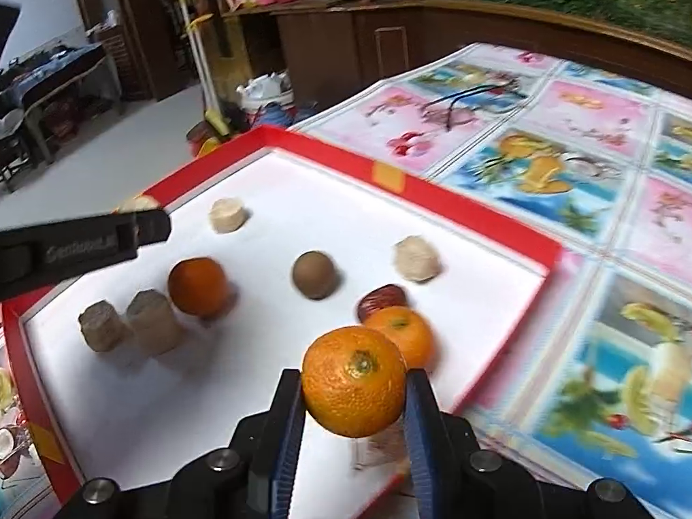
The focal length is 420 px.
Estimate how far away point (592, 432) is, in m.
0.15
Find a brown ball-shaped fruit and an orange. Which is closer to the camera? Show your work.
Brown ball-shaped fruit: pixel (315, 278), depth: about 21.3 cm
Orange: pixel (353, 370), depth: about 10.4 cm
Compare the depths: 10.4 < 21.3
Closer to the camera: orange
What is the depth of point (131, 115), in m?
2.97
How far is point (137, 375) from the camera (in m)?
0.20
